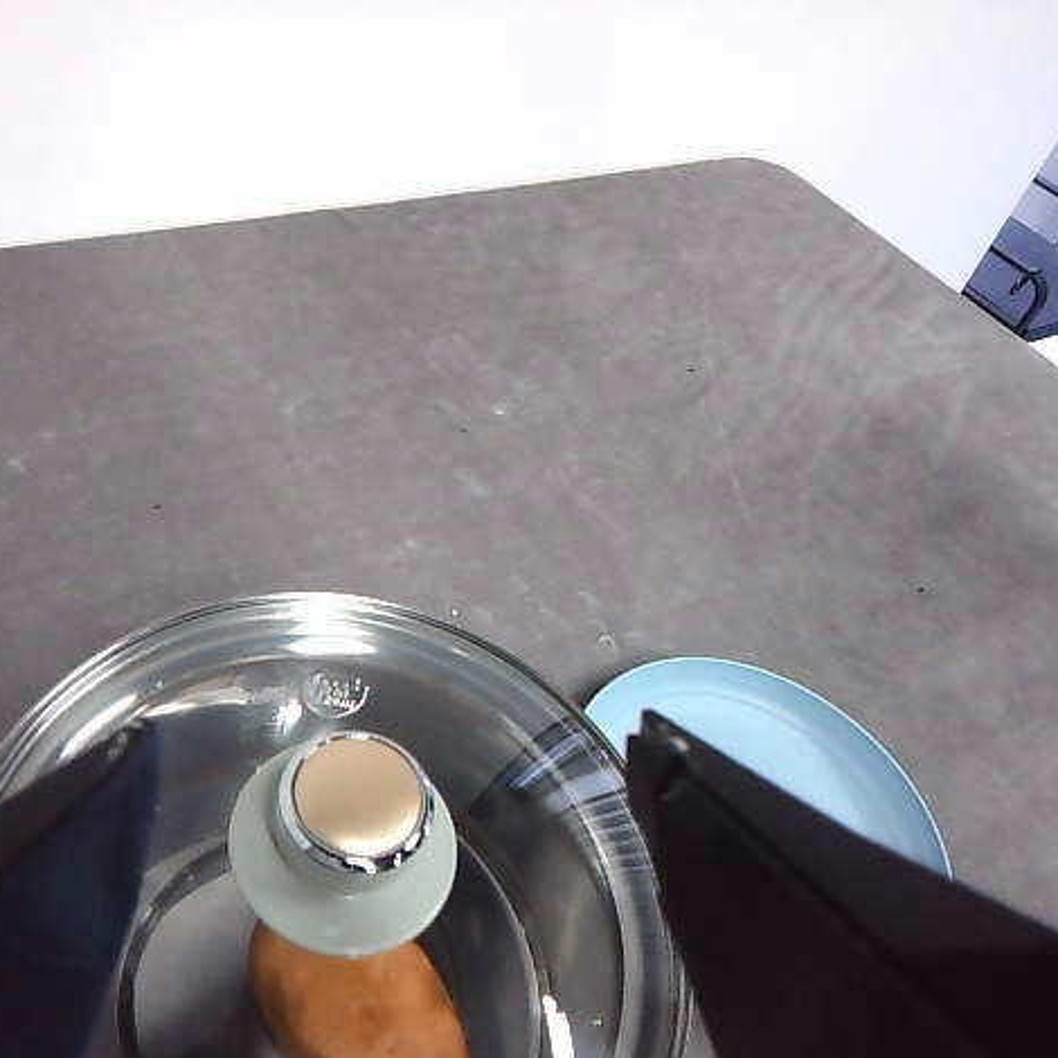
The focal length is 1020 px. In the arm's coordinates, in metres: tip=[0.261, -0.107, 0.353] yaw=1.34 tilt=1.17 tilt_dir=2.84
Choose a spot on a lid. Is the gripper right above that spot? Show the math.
Lid: at (548, 946)
Spot straight below the gripper: below the image
Error right in the image ≈ 0.097 m
Error up in the image ≈ 0.097 m
Image right, in the arm's axes = (cos(yaw), sin(yaw)) = (cos(1.34), sin(1.34)) = (0.229, 0.973)
Image up, in the arm's axes = (-sin(yaw), cos(yaw)) = (-0.973, 0.229)
Move = error right × image right + error up × image up = 0.097 × (0.229, 0.973) + 0.097 × (-0.973, 0.229) = (-0.072, 0.117) m
New position = tip + move = (0.261, -0.107) + (-0.072, 0.117) = (0.189, 0.010) m
Distance to move = √((-0.072)² + 0.117²) = 0.137 m
Lined up (within 0.02 m)? 0.137 ≥ 0.02, so no
